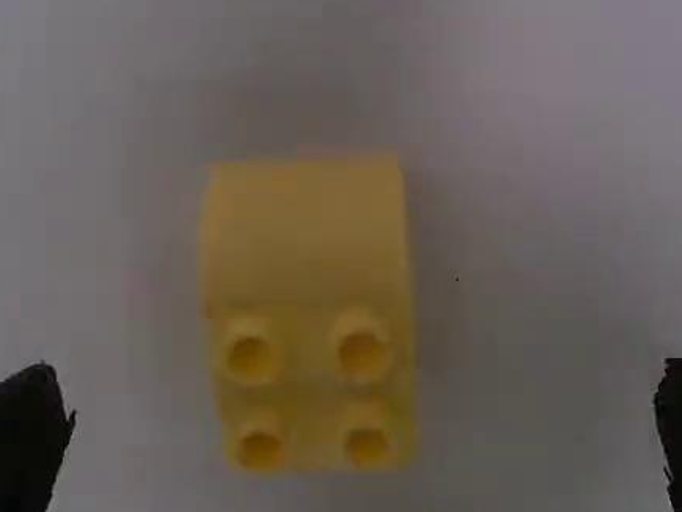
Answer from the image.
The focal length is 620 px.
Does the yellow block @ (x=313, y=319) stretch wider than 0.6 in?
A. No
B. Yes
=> B
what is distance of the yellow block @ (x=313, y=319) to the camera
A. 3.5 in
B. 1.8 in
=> A
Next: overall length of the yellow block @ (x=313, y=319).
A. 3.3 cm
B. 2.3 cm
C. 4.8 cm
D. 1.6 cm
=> C
